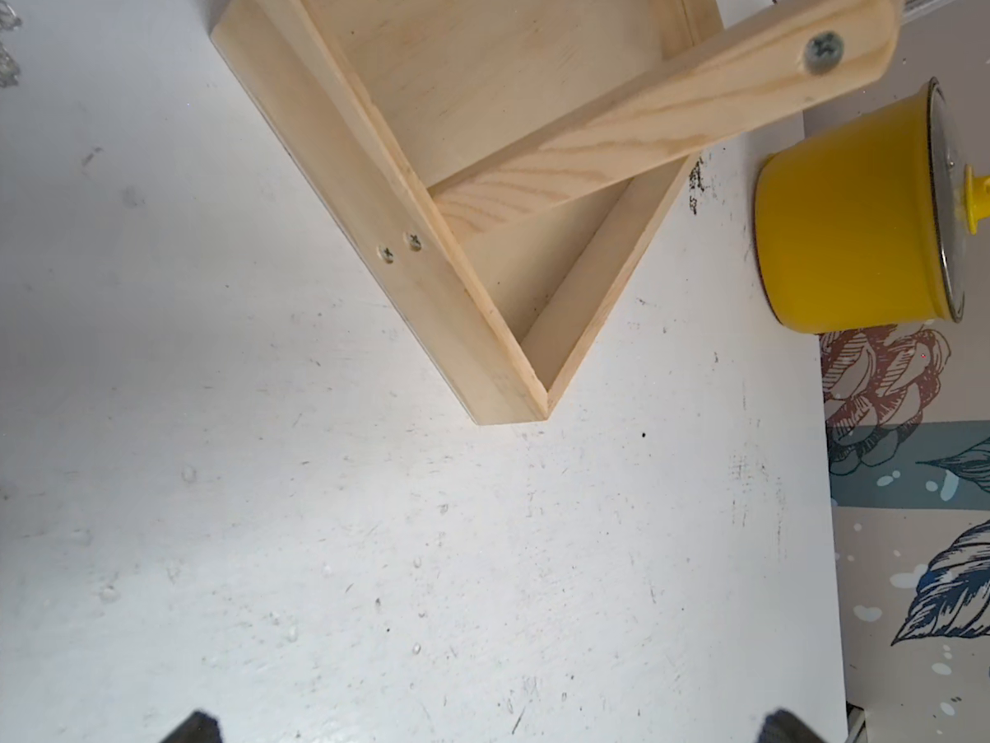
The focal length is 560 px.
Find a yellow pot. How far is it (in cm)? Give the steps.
Pixel: (871, 201)
Edge pixels: (837, 127), (927, 319)
Span in pixels = sqrt((927 - 837)**2 + (319 - 127)**2) = 212 px
Physical span ~ 15.5 cm
Depth = focal length * physical span / span in pixels = 560 * 15.5 / 212 = 40.9 cm
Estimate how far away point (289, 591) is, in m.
0.171
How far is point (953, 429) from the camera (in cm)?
56.3
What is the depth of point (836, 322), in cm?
47.1
